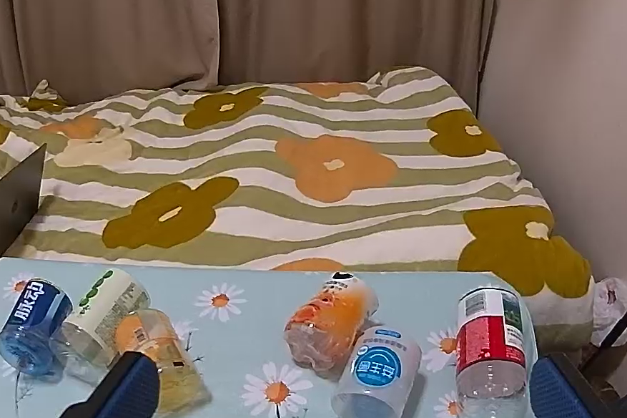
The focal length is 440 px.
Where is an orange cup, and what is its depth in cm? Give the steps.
Location: (330, 323)
Edges: (303, 367), (351, 275)
Size in the image = √((351 − 303)² + (367 − 275)²) = 104 px
True size ≈ 9.8 cm
Depth = focal length × true size / size in the image = 440 × 9.8 / 104 = 41.5 cm
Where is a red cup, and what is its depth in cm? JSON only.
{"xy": [492, 359], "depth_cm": 34.3}
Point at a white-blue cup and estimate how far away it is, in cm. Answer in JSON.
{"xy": [377, 378], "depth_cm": 32.8}
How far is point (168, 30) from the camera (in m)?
1.361
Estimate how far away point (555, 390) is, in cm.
9.6
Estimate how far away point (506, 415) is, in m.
0.338
